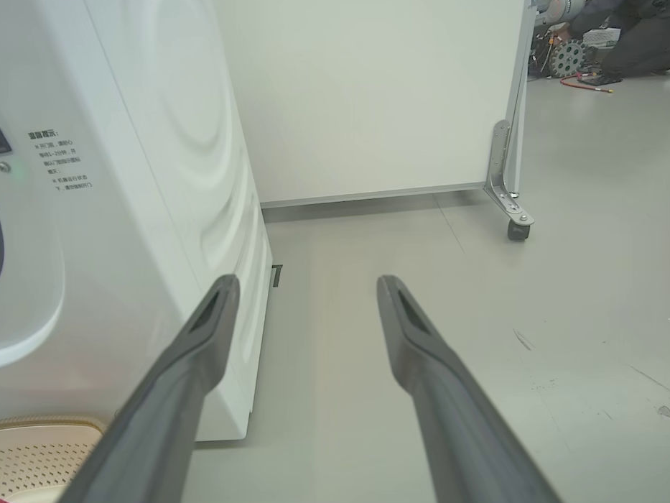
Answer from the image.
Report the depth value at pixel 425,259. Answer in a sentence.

That's 85.1 cm.

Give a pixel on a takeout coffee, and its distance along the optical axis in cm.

I can't spot any takeout coffee.

